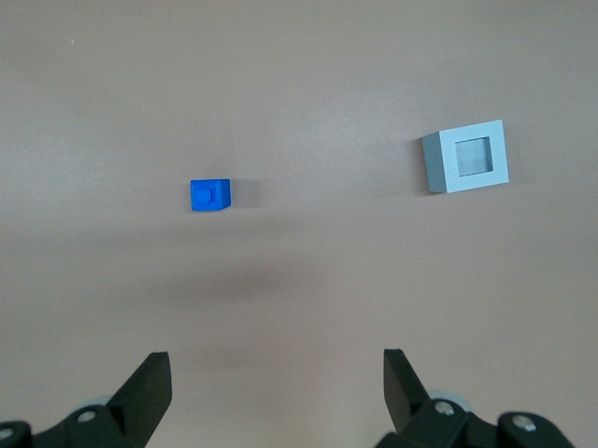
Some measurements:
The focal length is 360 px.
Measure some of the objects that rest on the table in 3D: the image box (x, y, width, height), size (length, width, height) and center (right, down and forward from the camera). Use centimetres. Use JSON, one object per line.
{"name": "light blue square block", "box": [422, 120, 86, 72], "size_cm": [9.9, 8.8, 8.0], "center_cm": [24.8, -10.0, 54.8]}
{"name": "small blue block", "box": [191, 179, 40, 33], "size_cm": [4.7, 4.5, 7.7], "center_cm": [-13.4, -4.6, 56.4]}

